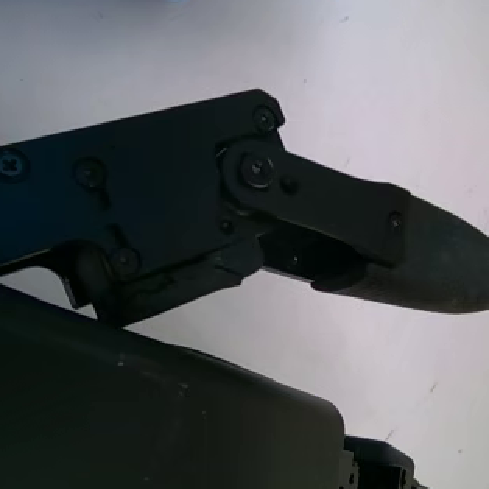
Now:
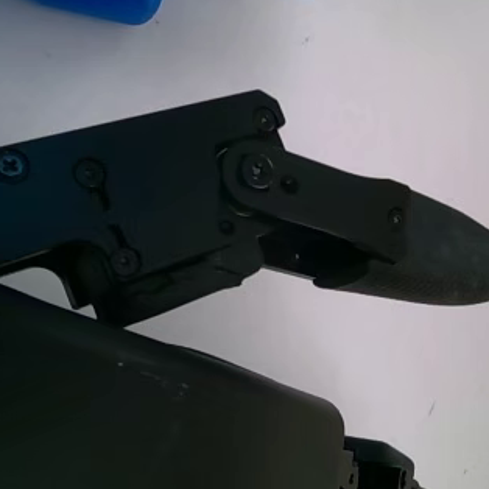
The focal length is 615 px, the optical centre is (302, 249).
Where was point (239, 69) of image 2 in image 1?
[273, 48]
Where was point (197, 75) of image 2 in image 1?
[232, 52]
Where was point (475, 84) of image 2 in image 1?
out of view
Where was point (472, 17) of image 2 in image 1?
out of view
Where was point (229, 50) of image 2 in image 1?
[266, 29]
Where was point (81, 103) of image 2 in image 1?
[120, 72]
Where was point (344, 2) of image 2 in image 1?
out of view
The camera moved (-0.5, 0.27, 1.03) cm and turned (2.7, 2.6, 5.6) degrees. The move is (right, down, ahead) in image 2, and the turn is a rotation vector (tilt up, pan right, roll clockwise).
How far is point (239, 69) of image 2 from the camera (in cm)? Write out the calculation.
In image 1: (273, 48)
Lens distortion: small
With the camera's turn undone = (273, 48) rotated by (-2.7, -2.6, -5.6) degrees = (228, 84)
Disparity in y = 84 - 69 = 15 px
Pixels from centre = 84 - 249 = -165 px
Depth = (focal length * move down - pixels from centre * move ahead) / disparity = (615 * 0.27 - (-165) * 1.03) / 15 = (166.05 - (-169.95)) / 15 = 336 / 15 = 22.4 cm
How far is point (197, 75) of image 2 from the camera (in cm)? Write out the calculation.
In image 1: (232, 52)
Lens distortion: small
With the camera's turn undone = (232, 52) rotated by (-2.7, -2.6, -5.6) degrees = (187, 91)
Disparity in y = 91 - 75 = 16 px
Pixels from centre = 91 - 249 = -158 px
Depth = (focal length * move down - pixels from centre * move ahead) / disparity = (615 * 0.27 - (-158) * 1.03) / 16 = (166.05 - (-162.74)) / 16 = 328.79 / 16 = 20.5 cm
